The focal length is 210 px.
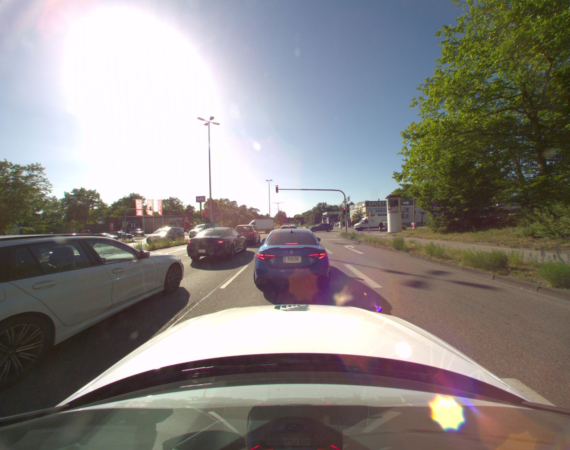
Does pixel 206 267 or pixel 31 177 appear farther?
pixel 31 177

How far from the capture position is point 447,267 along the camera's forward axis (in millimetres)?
7299

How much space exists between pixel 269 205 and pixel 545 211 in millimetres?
55038

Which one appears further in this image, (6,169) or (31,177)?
(31,177)

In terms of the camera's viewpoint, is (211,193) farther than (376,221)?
No

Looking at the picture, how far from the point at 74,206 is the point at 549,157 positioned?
105055 mm

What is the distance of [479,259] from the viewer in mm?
6332

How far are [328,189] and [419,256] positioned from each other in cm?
1657

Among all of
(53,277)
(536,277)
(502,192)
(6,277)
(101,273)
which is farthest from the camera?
(502,192)

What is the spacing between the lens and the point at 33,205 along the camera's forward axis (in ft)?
71.2

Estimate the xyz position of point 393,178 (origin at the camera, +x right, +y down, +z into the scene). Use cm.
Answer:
(1257, -538, 2553)

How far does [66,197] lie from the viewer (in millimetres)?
74234

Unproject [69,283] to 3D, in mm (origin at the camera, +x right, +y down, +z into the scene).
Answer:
(-2721, 732, 2641)

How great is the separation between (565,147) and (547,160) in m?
1.06

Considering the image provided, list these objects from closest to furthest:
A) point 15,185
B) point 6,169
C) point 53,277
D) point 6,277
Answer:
point 6,277 < point 53,277 < point 15,185 < point 6,169

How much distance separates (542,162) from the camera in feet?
38.2

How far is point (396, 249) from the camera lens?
442 inches

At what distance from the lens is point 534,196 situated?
10.4 meters

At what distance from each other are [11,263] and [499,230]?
17.4 meters

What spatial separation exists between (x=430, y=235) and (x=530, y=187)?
619cm

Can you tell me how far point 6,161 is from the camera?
20.2 m

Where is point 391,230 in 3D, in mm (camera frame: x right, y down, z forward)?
(10758, 720, 22461)

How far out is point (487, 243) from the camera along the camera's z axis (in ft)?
35.0
